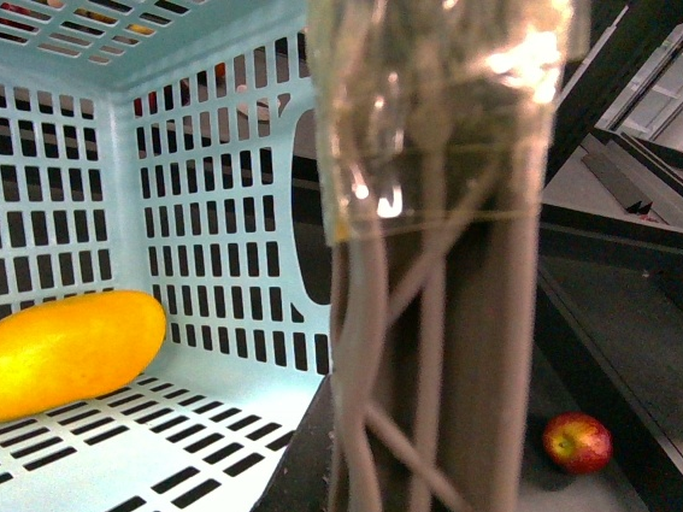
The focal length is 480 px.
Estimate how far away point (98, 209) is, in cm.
31.8
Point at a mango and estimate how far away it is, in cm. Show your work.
Pixel: (62, 354)
Opposite edges: (45, 302), (73, 402)
Apparent size = √((73 - 45)² + (402 - 302)²) = 104 px
Actual size ≈ 5.9 cm
Depth = focal length · actual size / apparent size = 480 · 5.9 / 104 = 27.2 cm
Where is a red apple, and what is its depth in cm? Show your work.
Pixel: (577, 442)
Opposite edges: (577, 412), (577, 475)
Apparent size = 475 - 412 = 63 px
Actual size ≈ 8.2 cm
Depth = focal length · actual size / apparent size = 480 · 8.2 / 63 = 62.5 cm
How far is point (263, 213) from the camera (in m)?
0.28
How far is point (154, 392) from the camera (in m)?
0.30
